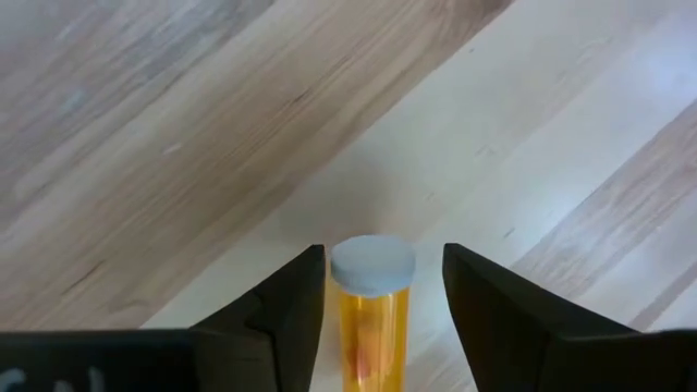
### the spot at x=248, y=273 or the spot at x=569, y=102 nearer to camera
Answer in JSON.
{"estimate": "spot at x=248, y=273"}

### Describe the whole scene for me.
A pair of black gripper fingers reaches in from the bottom of the view, one on each side of a narrow translucent orange-yellow object with a whitish rounded end. Behind it is a wood-look surface with pale and brown bands running diagonally. The upper right is brighter, with some glare.

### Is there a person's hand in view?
No, no hand visible.

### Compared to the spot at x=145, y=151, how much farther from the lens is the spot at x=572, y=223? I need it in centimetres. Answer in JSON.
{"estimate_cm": 6.1}

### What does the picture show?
A slim, see-through orange-yellow item with a pale top sits between two black gripper fingers over a wood-grain surface.

